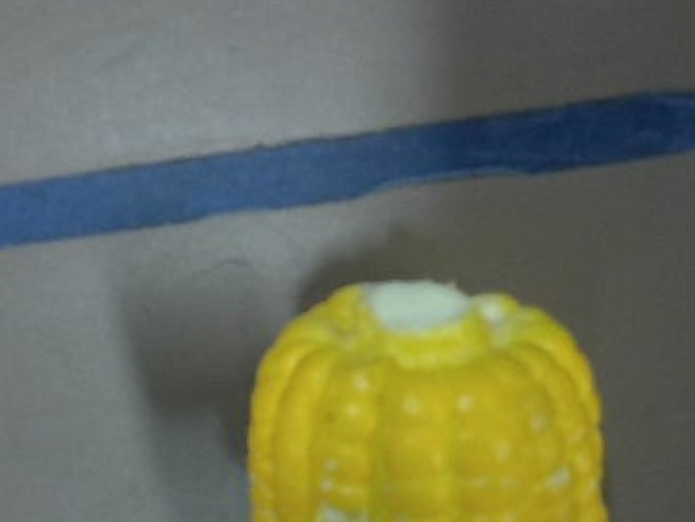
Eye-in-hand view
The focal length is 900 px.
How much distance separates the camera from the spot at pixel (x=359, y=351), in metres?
~0.121 metres

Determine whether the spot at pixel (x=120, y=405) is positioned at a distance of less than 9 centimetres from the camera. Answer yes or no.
no

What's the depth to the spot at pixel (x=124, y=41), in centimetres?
~13.8 centimetres

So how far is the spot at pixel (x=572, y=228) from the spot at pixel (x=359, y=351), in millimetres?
~45 millimetres

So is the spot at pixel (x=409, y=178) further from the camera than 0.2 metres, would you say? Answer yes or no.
no

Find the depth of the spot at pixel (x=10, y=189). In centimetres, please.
~14.5 centimetres

